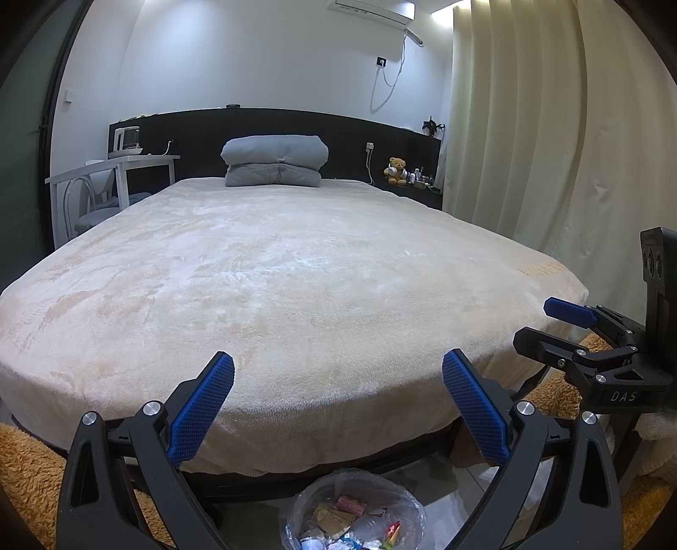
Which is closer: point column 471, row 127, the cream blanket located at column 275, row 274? Between point column 471, row 127 and the cream blanket located at column 275, row 274, the one closer to the camera is the cream blanket located at column 275, row 274.
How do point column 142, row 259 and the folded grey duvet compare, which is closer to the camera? Of point column 142, row 259 and the folded grey duvet, nearest the camera position is point column 142, row 259.
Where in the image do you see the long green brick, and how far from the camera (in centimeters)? No long green brick in view, so I can't say.
